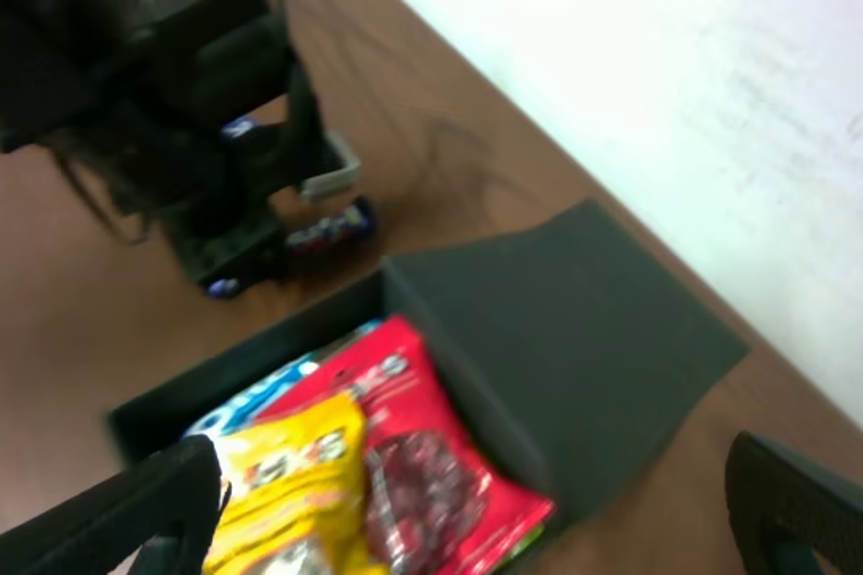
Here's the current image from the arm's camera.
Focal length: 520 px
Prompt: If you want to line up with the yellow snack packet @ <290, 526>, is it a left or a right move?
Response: Left

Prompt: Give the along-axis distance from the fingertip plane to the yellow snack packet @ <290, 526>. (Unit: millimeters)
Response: 110 mm

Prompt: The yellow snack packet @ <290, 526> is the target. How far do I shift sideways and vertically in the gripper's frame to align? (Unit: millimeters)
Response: Left 87 mm and down 143 mm

